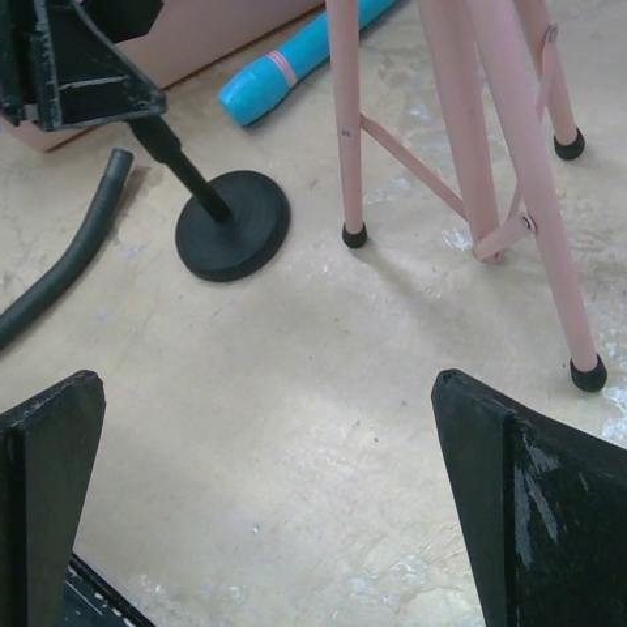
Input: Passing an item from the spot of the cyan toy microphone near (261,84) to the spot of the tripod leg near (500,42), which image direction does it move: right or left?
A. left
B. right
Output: B. right
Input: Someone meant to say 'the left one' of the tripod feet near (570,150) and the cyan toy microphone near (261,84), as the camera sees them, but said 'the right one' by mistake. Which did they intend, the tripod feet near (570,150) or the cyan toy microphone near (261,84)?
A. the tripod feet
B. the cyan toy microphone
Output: B. the cyan toy microphone
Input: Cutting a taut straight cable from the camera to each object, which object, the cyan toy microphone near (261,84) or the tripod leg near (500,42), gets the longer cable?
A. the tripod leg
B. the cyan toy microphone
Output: B. the cyan toy microphone
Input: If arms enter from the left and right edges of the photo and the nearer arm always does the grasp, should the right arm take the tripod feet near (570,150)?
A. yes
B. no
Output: A. yes
